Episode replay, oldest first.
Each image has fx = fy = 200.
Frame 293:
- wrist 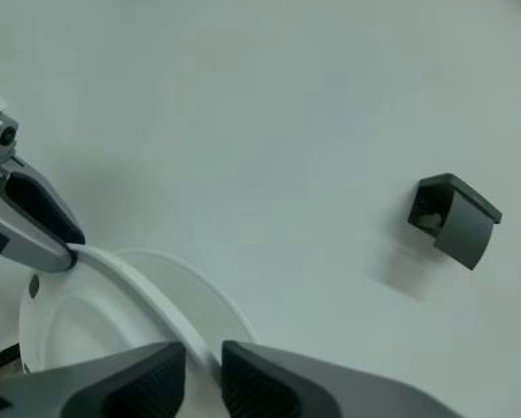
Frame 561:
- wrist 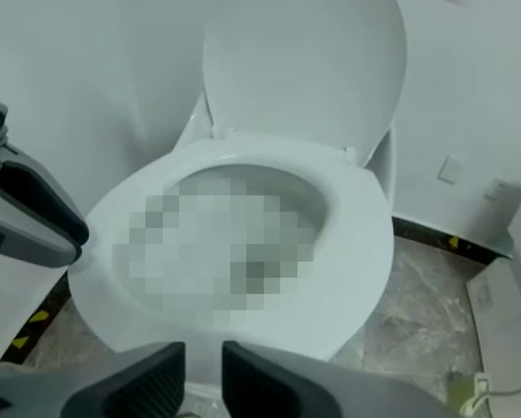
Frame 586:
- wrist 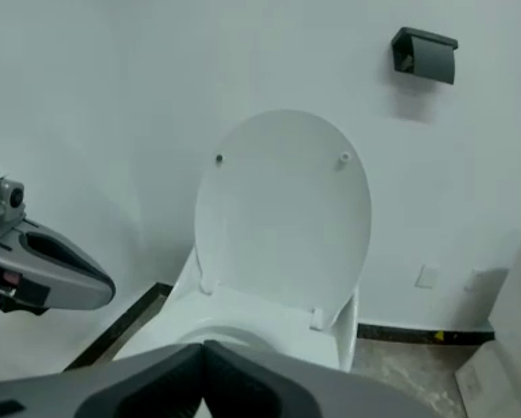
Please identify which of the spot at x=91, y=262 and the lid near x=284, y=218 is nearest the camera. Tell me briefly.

Pretty sure it's the spot at x=91, y=262.

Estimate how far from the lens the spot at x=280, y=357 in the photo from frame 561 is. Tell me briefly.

It's 7.9 centimeters away.

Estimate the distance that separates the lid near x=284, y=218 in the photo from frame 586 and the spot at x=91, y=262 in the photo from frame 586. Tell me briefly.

Straight line: 35.7 centimeters.

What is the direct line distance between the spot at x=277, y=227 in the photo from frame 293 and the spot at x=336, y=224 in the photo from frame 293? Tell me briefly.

Close to 13.0 centimeters.

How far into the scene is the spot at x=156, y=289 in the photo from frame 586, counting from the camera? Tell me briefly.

Looks like 99.2 centimeters.

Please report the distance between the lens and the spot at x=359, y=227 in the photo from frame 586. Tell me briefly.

About 37.1 centimeters from the camera.

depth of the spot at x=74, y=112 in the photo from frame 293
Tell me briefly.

It's about 52.5 centimeters away.

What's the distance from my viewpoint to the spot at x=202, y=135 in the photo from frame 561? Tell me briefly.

It's 44.5 centimeters away.

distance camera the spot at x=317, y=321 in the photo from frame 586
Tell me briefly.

The spot at x=317, y=321 in the photo from frame 586 sits about 38.3 centimeters away.

